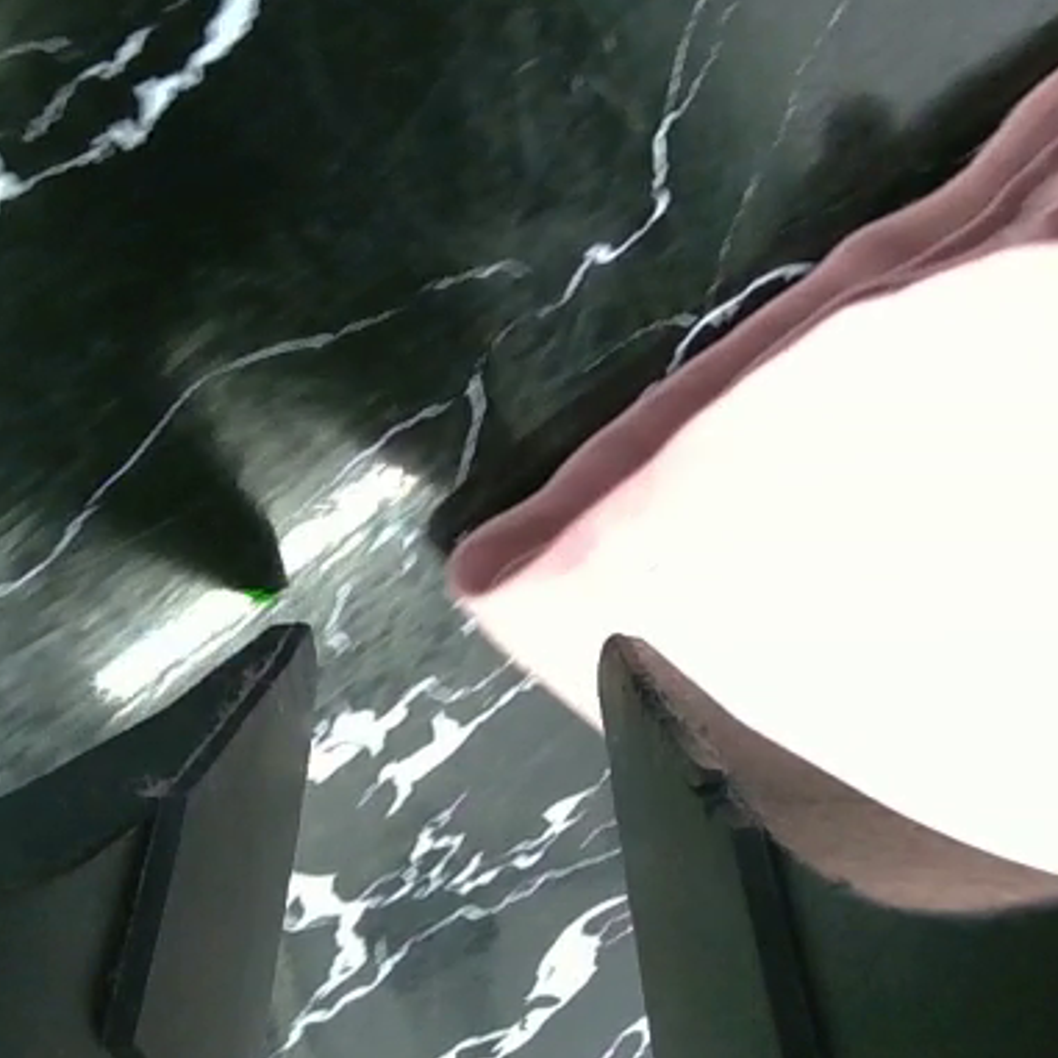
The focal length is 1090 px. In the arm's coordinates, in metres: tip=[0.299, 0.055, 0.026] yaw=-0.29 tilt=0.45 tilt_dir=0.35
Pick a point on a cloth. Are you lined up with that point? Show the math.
Cloth: at (987, 520)
Going straight down, the gripper lands at: (415, 583)
Error right in the picture: about 0.106 m
Error up in the picture: about -0.009 m, after correcting for the viewing angle (in raw pixels, the point is above the landing spot)
Picture right, in the arm's axes = (cos(yaw), sin(yaw)) = (cos(-0.29), sin(-0.29)) = (0.958, -0.286)
Picture up, in the arm's axes = (-sin(yaw), cos(yaw)) = (0.286, 0.958)
Move = error right * picture right + error up * picture up = 0.106 * (0.958, -0.286) + (-0.009) * (0.286, 0.958) = (0.099, -0.039) m
New position = tip + move = (0.299, 0.055) + (0.099, -0.039) = (0.398, 0.016) m
Distance to move = sqrt(0.099^2 + (-0.039)^2) = 0.106 m
Lined up (within 0.02 m)? 0.106 >= 0.02, so no
